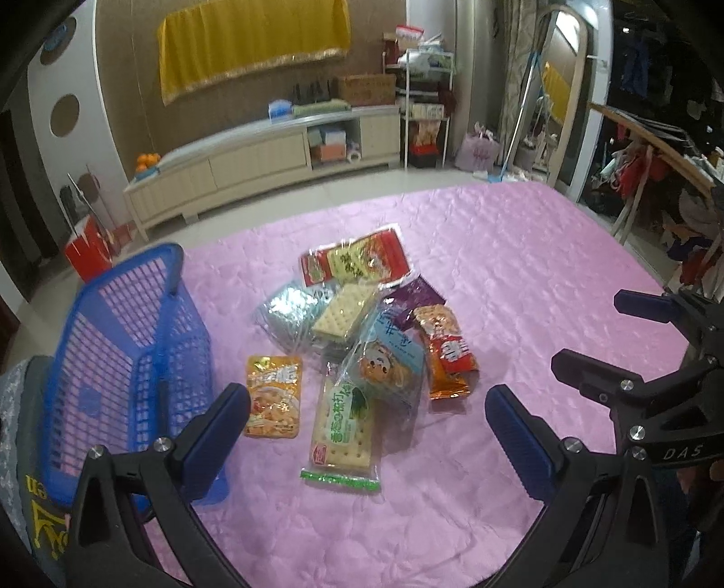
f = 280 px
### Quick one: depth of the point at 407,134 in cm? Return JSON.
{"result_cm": 140.3}

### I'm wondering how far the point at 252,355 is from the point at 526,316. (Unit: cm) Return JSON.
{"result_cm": 32.3}

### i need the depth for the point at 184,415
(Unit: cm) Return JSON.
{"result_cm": 16.5}

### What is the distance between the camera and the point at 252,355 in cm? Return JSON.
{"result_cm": 27.6}

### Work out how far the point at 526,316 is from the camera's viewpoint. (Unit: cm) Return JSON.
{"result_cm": 30.2}

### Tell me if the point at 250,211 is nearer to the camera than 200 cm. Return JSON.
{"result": true}

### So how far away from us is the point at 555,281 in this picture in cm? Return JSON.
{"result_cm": 34.1}

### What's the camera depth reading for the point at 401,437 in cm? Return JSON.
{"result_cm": 22.0}

